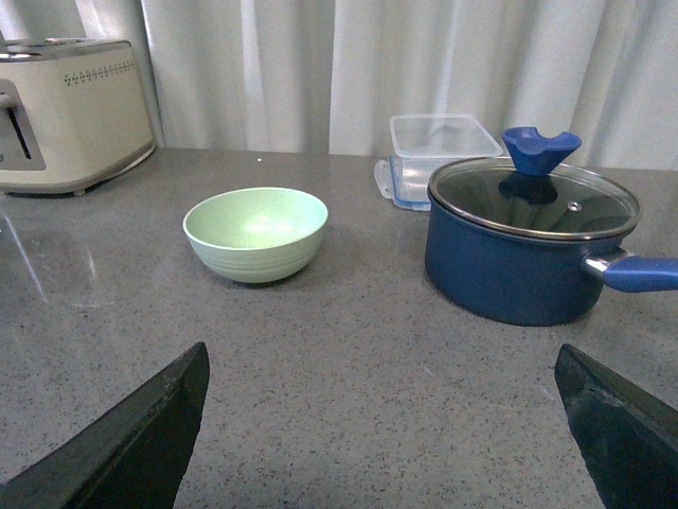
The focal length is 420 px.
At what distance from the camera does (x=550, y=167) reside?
1.076 feet

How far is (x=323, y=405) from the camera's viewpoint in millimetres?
271

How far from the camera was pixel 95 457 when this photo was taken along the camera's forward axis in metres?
0.064

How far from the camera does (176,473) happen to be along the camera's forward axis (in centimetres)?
8.5

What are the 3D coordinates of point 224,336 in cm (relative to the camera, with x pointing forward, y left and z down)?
(32.8, 9.0, 6.0)

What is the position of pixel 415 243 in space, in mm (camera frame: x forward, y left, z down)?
(460, -83, -18)

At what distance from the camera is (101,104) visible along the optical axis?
58.0cm

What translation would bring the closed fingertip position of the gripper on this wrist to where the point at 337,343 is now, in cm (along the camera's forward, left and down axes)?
(22.2, 0.9, 4.1)

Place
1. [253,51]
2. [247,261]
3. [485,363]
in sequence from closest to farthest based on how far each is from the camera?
[485,363], [247,261], [253,51]

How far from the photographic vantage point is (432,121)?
27.13 inches

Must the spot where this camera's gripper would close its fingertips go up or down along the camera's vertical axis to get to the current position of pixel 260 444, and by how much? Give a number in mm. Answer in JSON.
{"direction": "down", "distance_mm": 86}

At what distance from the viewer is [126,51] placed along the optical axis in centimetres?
63.6

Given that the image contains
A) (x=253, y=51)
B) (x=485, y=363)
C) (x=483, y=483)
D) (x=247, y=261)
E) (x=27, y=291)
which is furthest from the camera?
(x=253, y=51)

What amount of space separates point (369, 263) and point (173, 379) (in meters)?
0.345

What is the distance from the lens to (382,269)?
41.2 centimetres

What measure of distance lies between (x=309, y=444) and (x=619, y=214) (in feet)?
0.905

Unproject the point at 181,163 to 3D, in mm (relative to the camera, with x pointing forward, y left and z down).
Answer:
(693, 260, -158)

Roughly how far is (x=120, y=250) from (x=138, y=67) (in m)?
0.387

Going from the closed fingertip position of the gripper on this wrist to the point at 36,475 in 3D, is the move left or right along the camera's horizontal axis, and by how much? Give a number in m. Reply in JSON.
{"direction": "left", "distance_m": 0.052}

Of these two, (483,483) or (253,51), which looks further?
(253,51)

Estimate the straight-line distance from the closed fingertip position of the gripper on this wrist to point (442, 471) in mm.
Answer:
170

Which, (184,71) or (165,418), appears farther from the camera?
(184,71)

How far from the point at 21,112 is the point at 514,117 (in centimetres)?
68.5

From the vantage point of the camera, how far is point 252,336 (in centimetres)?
32.9

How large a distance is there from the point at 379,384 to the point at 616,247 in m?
0.198

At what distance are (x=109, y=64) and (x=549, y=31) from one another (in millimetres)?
628

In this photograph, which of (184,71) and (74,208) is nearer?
(74,208)
